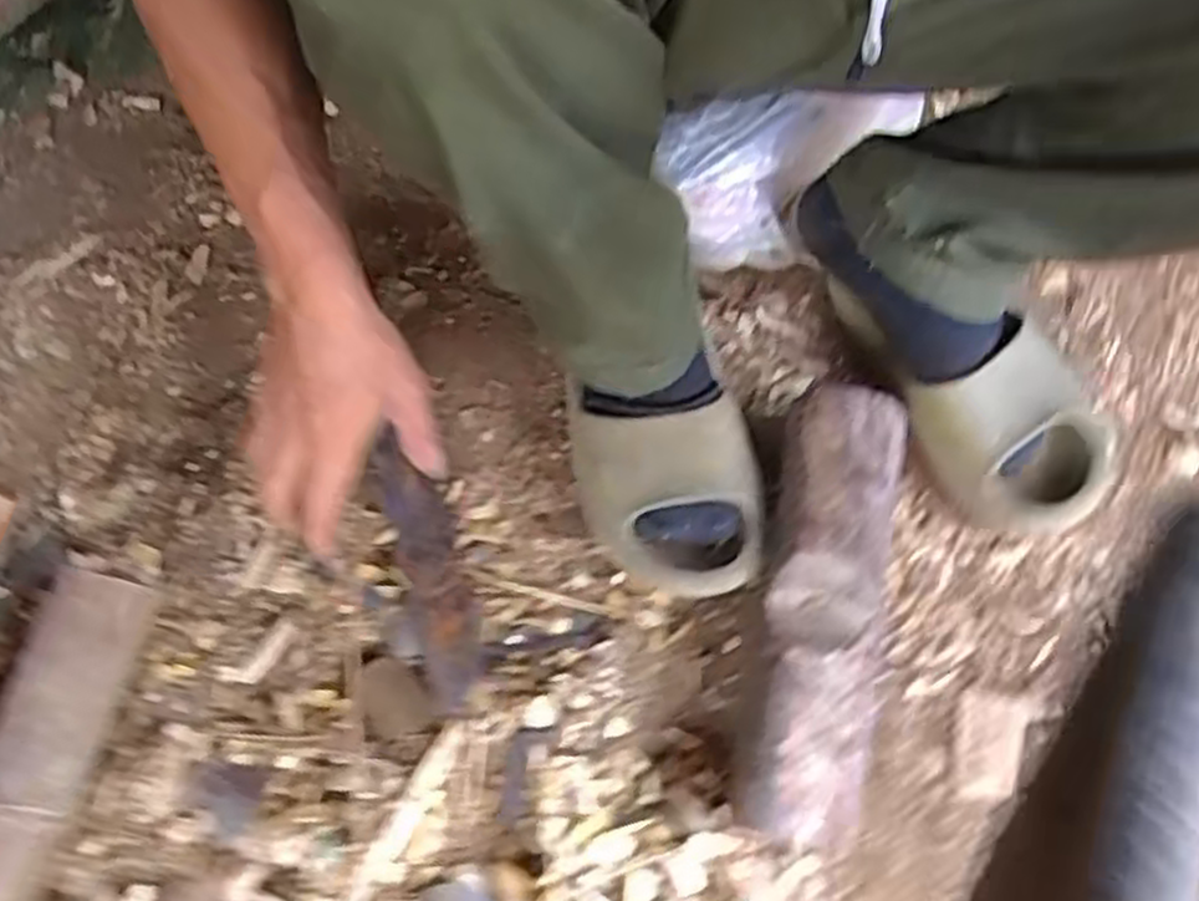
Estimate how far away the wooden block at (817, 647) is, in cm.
58.1
